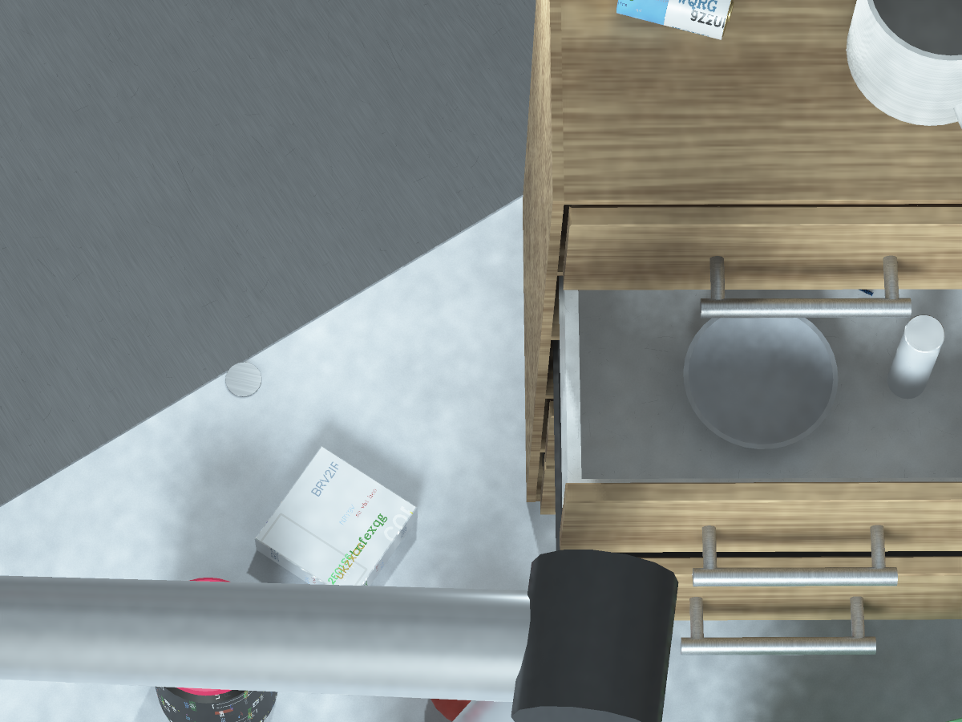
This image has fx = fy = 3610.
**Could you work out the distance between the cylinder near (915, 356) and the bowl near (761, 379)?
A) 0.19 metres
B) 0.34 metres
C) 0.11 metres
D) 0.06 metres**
C

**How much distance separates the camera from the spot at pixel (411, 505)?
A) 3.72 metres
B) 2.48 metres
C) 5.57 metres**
B

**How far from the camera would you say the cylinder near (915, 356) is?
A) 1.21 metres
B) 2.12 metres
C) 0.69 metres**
B

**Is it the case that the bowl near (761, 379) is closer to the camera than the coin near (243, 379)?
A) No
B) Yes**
B

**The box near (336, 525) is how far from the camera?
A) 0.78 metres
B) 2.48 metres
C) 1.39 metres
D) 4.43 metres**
B

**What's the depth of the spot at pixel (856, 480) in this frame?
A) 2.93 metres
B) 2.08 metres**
B

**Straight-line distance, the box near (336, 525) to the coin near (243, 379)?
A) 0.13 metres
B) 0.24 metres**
A

